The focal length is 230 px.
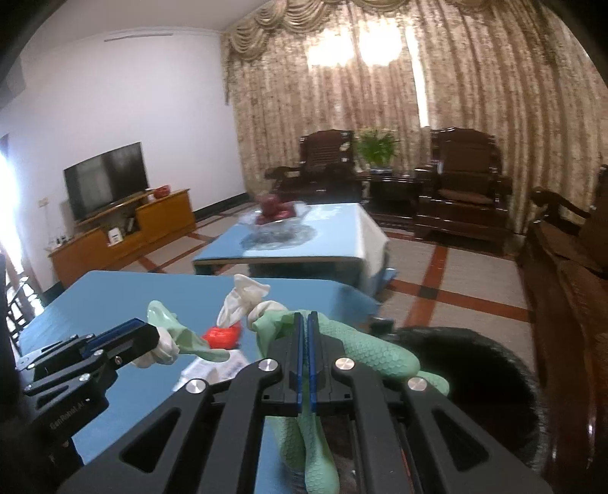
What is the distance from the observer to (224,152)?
139.72 inches

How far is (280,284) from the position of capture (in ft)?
1.809

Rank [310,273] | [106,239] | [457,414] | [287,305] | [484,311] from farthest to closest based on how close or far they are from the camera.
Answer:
[106,239], [484,311], [310,273], [287,305], [457,414]

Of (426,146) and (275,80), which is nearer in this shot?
(426,146)

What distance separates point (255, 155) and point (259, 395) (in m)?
4.033

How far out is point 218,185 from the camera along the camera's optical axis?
3.592 meters

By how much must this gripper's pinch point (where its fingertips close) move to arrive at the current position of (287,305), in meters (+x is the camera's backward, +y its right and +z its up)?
(-0.345, -0.036, -0.060)

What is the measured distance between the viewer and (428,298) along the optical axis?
1.147 m

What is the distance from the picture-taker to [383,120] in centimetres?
218.7

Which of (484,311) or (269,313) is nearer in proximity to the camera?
(269,313)

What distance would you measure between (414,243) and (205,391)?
1935 millimetres

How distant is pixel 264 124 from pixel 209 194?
144.0cm

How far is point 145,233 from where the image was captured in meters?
2.419

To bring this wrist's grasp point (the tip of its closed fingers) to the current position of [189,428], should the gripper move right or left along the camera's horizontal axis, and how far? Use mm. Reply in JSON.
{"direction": "left", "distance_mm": 33}

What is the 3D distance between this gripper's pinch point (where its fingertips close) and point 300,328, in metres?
0.023

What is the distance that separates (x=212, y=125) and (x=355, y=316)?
3.965 m

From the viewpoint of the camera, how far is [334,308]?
17.79 inches

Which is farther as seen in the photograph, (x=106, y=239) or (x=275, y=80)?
(x=275, y=80)

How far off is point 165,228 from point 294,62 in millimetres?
2898

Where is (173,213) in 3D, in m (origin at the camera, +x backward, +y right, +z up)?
(-2.695, -1.728, 0.599)

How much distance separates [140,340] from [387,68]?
295.8 cm

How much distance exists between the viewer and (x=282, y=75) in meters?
2.608

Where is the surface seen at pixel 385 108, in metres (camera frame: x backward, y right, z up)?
(-2.100, 0.905, 1.676)

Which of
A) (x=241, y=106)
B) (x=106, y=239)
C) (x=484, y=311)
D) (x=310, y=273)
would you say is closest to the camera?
(x=310, y=273)

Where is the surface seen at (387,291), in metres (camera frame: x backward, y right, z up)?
(-1.266, 0.473, -0.185)

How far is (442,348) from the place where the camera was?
28.9cm

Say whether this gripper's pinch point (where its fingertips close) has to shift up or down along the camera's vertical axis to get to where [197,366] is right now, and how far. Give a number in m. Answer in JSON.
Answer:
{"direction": "down", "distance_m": 0.142}
